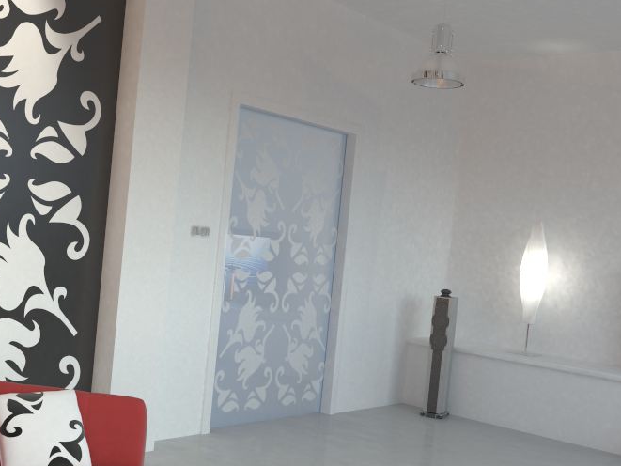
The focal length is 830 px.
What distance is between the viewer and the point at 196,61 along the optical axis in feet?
19.3

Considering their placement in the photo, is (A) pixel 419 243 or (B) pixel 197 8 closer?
(B) pixel 197 8

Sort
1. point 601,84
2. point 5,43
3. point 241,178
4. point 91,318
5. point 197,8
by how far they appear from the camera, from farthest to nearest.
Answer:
point 601,84 → point 241,178 → point 197,8 → point 91,318 → point 5,43

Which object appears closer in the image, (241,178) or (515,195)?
(241,178)

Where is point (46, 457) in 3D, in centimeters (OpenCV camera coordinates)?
(-113, 96, 352)

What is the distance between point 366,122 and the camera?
7436mm

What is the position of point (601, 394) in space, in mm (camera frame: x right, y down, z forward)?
(2433, 1347, 6944)

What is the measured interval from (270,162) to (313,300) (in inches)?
51.4

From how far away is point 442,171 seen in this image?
844cm

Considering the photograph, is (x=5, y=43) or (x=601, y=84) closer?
(x=5, y=43)

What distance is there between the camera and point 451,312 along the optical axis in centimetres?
761

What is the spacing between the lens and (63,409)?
3684 mm

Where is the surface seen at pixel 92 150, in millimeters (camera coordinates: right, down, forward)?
(-1379, -518, 5275)

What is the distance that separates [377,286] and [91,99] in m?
3.45

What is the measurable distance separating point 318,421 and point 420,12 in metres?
3.54

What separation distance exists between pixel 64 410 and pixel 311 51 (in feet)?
13.2

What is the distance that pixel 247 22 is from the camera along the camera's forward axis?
6.24m

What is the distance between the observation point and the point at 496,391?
24.8 ft

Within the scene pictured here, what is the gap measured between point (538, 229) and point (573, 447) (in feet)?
6.50

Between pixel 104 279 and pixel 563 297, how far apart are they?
14.7ft

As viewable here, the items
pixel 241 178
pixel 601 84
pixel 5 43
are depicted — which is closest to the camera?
pixel 5 43

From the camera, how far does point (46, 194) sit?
16.5 feet

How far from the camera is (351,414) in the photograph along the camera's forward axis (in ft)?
24.2
